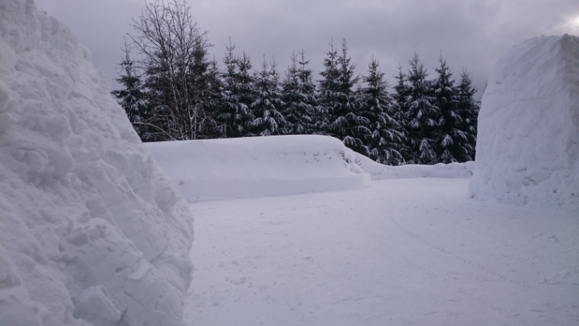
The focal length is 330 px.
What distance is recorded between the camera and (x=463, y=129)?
847 inches

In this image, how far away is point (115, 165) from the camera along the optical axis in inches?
92.4

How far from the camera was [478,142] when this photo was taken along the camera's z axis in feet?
23.2

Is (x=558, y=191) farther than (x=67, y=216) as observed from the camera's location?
Yes

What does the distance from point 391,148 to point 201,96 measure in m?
11.9

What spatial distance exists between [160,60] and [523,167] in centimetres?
1278

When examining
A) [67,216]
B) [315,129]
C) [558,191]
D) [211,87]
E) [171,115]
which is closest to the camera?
[67,216]

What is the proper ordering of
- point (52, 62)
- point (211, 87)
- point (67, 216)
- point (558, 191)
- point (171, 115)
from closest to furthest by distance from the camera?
point (67, 216) < point (52, 62) < point (558, 191) < point (171, 115) < point (211, 87)

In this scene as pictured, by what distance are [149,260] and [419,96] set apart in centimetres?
2215

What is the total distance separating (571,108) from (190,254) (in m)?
6.26

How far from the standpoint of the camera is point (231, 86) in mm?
20047

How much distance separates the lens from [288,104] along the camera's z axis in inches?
834

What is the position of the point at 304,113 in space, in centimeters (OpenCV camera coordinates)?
(95, -320, 2103)

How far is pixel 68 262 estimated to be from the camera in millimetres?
1567

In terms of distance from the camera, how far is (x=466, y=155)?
68.6 ft

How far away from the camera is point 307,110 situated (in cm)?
2077

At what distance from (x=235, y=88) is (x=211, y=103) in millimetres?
2707

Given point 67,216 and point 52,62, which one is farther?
point 52,62

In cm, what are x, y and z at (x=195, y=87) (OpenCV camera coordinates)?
(-407, -325, 1420)

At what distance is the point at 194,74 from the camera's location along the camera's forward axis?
16234mm

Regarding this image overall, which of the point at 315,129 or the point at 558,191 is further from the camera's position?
the point at 315,129

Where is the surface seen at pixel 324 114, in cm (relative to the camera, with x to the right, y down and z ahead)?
(223, -305, 2067)

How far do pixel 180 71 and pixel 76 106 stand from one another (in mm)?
12235
